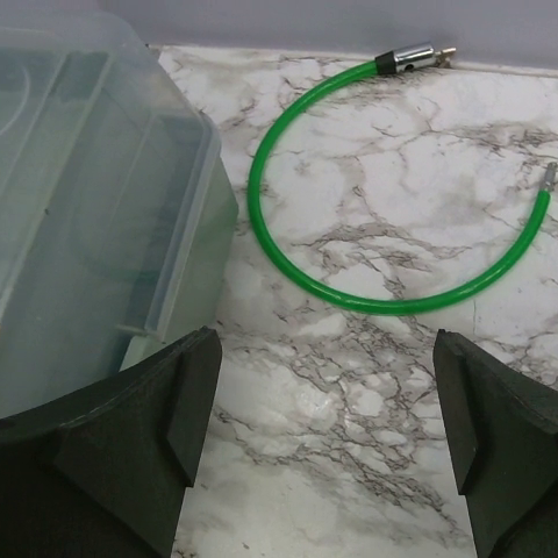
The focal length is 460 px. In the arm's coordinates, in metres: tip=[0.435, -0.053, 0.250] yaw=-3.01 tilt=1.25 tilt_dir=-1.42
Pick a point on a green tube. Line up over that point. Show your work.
Green tube: at (355, 302)
Spot straight below the gripper: (354, 413)
Error right in the image ≈ 0.002 m
Error up in the image ≈ 0.090 m
Image right, in the arm's axes = (cos(yaw), sin(yaw)) = (cos(-3.01), sin(-3.01)) = (-0.991, -0.131)
Image up, in the arm's axes = (-sin(yaw), cos(yaw)) = (0.131, -0.991)
Move = error right × image right + error up × image up = 0.002 × (-0.991, -0.131) + 0.090 × (0.131, -0.991) = (0.010, -0.089) m
New position = tip + move = (0.435, -0.053) + (0.010, -0.089) = (0.445, -0.142) m
Distance to move = √(0.010² + (-0.089)²) = 0.090 m
Lined up before moving (within 0.02 m)? 0.090 ≥ 0.02, so no
